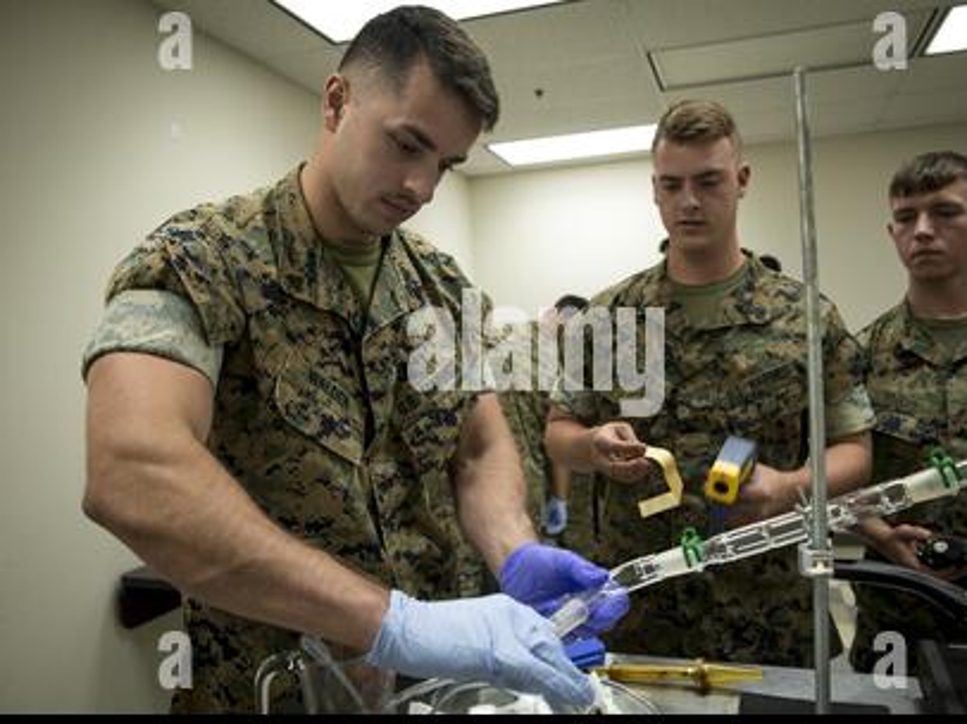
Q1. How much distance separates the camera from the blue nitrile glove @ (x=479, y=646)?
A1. 786 mm

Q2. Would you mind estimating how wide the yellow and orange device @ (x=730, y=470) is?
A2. 49 mm

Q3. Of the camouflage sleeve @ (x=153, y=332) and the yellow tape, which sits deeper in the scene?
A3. the yellow tape

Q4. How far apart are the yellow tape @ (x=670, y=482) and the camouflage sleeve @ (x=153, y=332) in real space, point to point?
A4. 641 mm

